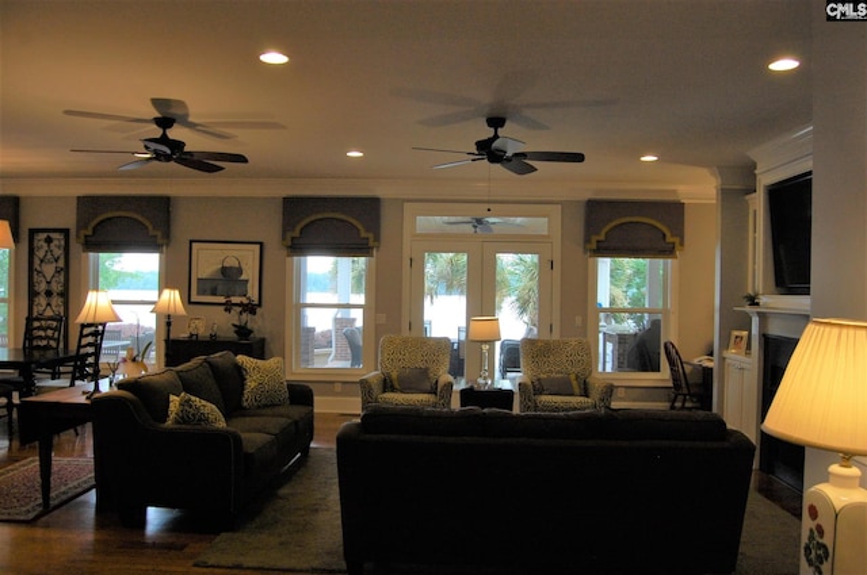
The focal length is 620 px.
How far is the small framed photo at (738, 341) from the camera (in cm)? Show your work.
Endpoints: (739, 329), (739, 355)
True size: about 23.2 cm
Size in the image = 355 - 329 = 26 px
Depth = focal length * true size / size in the image = 620 * 23.2 / 26 = 553.2 cm
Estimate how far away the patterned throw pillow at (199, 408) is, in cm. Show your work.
Endpoints: (166, 418), (226, 421)
True size: about 35.9 cm
Size in the image = sqrt((226 - 166)^2 + (421 - 418)^2) = 60 px
Depth = focal length * true size / size in the image = 620 * 35.9 / 60 = 371.0 cm
